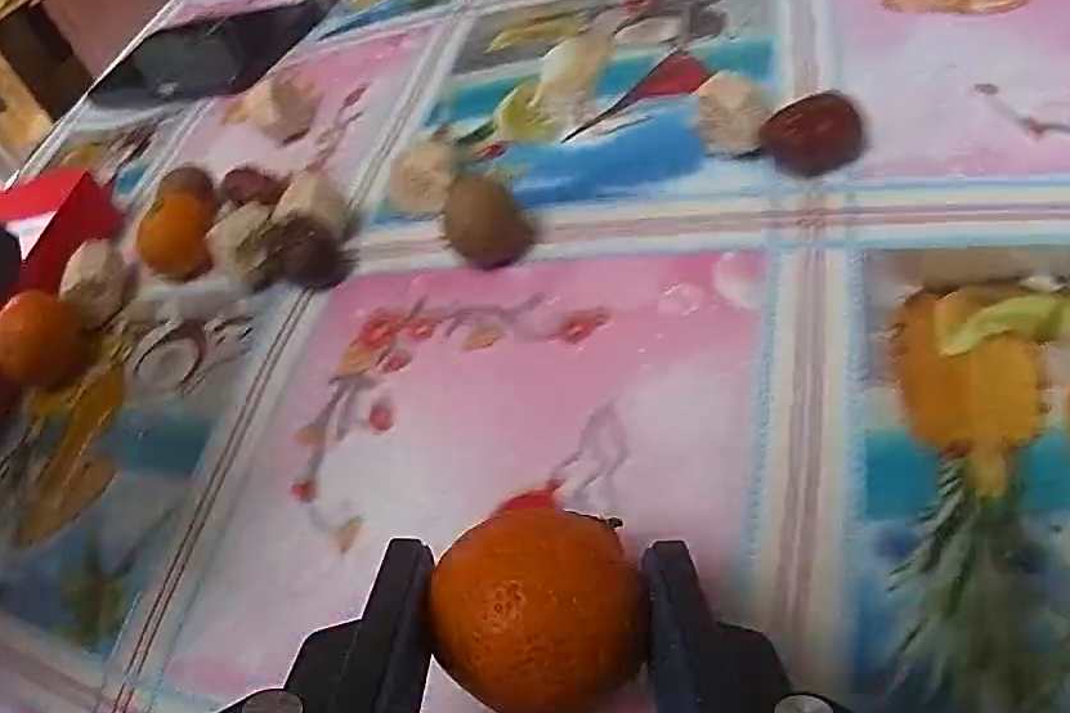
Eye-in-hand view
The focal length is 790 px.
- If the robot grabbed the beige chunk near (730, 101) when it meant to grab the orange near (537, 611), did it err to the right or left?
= right
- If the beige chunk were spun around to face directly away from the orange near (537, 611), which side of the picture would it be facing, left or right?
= right
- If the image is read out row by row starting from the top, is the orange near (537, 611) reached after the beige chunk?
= yes
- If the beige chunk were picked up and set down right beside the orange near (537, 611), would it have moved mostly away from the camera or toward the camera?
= toward the camera
